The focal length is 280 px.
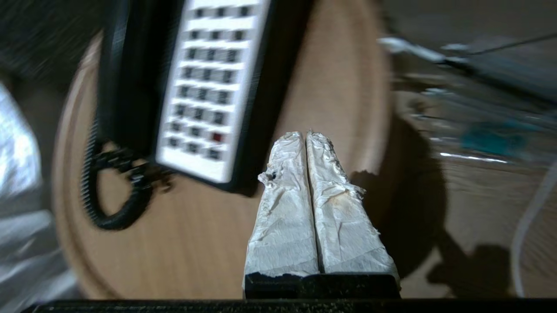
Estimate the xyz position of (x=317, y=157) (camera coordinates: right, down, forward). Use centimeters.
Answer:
(1.4, 0.0, 10.3)

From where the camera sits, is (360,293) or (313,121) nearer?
(360,293)

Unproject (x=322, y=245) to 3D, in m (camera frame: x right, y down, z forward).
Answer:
(0.012, 0.024, 0.077)

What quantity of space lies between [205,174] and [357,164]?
0.107m

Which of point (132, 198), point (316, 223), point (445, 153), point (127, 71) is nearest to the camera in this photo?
point (316, 223)

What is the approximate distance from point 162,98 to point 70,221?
20.3 centimetres

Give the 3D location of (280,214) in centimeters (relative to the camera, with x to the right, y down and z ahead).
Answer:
(0.0, 1.7, 8.4)

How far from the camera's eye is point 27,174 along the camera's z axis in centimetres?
46.1

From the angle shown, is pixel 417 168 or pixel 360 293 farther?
pixel 417 168

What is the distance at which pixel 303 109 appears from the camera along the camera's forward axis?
212mm

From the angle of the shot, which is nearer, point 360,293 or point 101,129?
point 360,293

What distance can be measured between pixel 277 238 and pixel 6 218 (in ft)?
2.029

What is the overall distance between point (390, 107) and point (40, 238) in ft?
2.059

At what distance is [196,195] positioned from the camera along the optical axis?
244 mm

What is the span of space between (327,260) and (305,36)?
19.5cm

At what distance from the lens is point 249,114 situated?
0.192 m

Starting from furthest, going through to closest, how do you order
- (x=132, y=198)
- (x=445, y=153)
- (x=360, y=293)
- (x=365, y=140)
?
(x=445, y=153)
(x=132, y=198)
(x=365, y=140)
(x=360, y=293)

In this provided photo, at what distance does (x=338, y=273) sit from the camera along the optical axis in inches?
2.73

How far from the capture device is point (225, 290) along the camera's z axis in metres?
0.209

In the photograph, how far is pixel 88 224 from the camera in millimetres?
301

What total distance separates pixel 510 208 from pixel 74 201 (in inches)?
31.65

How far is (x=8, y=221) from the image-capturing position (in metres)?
0.474

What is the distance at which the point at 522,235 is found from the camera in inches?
23.44
